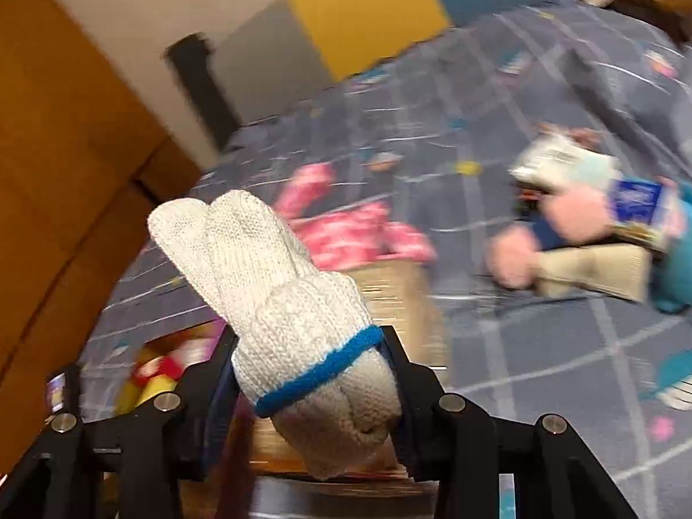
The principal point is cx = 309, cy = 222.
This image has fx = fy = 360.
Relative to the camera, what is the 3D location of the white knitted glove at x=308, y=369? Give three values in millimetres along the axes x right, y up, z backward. (0, -33, -86)
